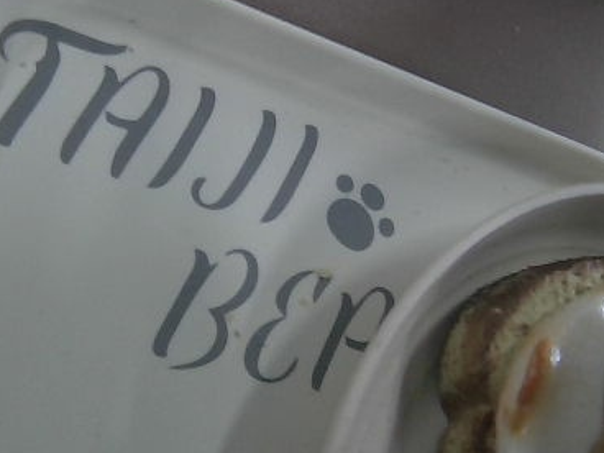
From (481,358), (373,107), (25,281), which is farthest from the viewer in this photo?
(373,107)

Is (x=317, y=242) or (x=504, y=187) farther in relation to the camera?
(x=504, y=187)

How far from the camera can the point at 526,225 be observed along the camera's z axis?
20.0cm

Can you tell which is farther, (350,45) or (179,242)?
(350,45)

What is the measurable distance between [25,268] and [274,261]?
0.193 feet

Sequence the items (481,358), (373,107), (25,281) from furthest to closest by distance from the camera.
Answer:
(373,107) > (481,358) > (25,281)

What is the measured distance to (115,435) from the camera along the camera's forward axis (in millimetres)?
163

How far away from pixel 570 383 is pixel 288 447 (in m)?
0.07

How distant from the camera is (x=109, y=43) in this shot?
177mm

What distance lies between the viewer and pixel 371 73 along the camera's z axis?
203 mm

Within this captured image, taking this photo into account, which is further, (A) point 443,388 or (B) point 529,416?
(A) point 443,388

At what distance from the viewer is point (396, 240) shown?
20.5 centimetres

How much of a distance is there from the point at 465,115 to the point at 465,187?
0.80 inches

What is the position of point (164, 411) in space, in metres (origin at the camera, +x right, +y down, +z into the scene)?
(-0.030, 0.041, 0.169)

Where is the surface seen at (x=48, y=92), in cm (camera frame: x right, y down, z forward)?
(-5.7, -3.0, 16.8)

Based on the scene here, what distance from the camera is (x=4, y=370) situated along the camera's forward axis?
155mm

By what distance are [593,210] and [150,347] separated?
12.2cm

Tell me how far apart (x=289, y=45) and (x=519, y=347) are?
9.2cm

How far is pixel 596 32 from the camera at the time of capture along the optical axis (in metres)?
0.26

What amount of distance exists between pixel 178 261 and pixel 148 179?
0.066ft

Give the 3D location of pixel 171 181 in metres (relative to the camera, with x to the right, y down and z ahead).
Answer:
(-0.031, -0.011, 0.178)

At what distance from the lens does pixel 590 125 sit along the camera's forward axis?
0.810 feet

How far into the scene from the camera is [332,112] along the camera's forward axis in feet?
0.66
